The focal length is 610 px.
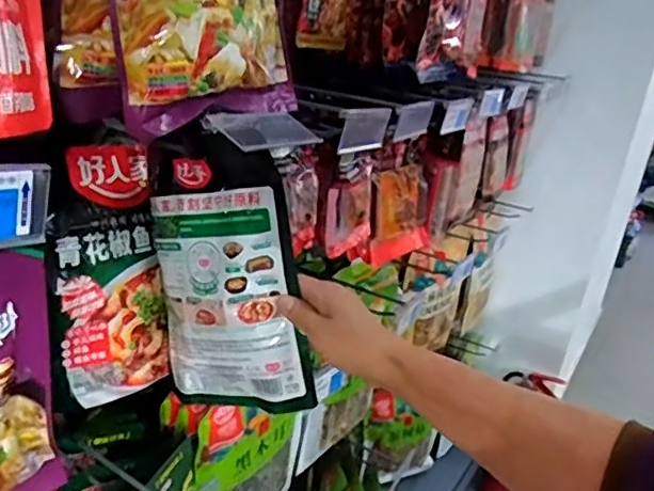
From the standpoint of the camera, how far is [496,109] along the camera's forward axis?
1.00 metres

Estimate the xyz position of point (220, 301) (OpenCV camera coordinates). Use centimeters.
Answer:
(-9.3, 4.9, 53.1)

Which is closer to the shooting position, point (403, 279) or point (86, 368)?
point (86, 368)

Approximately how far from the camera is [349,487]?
1.21m

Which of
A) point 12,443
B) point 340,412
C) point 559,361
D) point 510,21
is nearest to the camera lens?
point 12,443

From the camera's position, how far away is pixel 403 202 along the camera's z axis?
0.97m

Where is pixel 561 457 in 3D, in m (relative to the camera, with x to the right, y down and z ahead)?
(0.154, 0.139, 0.398)

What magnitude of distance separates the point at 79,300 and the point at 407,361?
0.29 m

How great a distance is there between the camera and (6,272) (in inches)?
16.63

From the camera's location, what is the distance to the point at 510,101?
46.17 inches

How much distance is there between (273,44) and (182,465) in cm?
47.1

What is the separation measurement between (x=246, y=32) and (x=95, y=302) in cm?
26.9

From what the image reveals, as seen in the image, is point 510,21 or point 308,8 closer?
point 308,8

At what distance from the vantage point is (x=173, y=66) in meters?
0.44

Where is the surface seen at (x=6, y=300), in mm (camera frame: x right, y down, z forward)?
(-226, 39, 430)

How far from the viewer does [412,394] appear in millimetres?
470

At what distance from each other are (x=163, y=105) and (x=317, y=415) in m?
0.66

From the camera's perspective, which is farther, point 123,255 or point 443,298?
point 443,298

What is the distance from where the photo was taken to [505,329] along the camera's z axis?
1.72 metres

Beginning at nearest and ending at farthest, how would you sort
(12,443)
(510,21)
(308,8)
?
1. (12,443)
2. (308,8)
3. (510,21)

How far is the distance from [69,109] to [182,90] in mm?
85

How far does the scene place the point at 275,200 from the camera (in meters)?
0.51

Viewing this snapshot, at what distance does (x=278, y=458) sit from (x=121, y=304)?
45.6 centimetres
